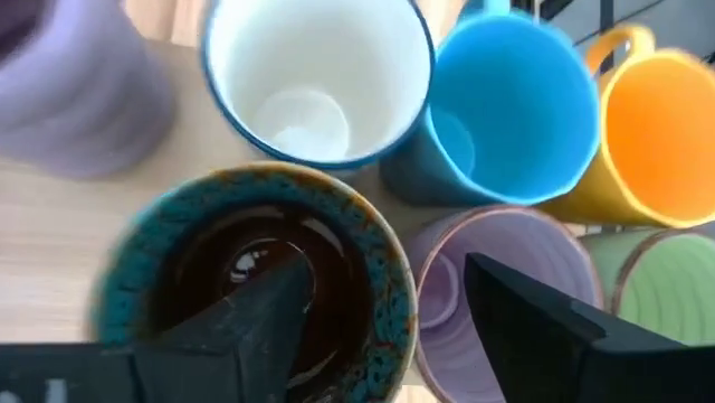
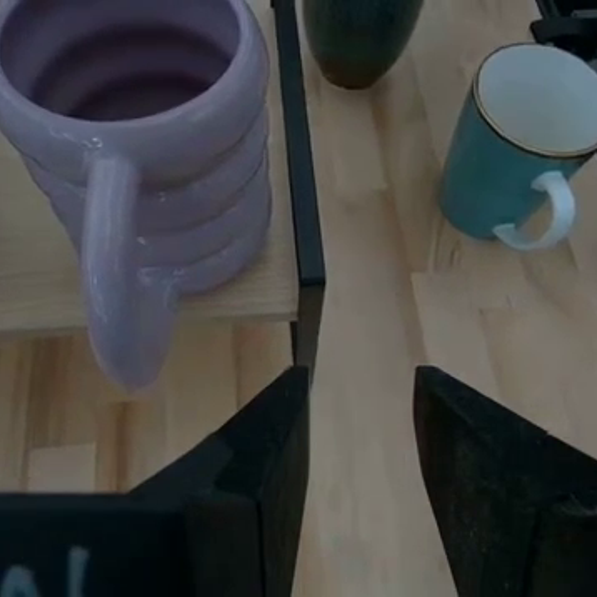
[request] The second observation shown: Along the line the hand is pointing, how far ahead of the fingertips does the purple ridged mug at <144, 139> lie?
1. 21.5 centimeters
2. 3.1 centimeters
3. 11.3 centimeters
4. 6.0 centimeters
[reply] 4
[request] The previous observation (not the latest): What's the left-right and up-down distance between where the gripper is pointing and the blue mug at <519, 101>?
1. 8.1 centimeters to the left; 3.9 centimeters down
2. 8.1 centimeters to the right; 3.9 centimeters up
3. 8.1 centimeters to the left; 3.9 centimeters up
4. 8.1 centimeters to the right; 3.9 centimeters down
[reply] 2
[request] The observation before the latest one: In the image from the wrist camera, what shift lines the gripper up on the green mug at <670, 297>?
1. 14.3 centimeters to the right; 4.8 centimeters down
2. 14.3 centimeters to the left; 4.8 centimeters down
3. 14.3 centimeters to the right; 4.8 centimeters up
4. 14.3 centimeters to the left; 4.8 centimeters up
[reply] 1
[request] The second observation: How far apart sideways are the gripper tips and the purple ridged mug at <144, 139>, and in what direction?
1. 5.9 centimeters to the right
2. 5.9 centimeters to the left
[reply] 2
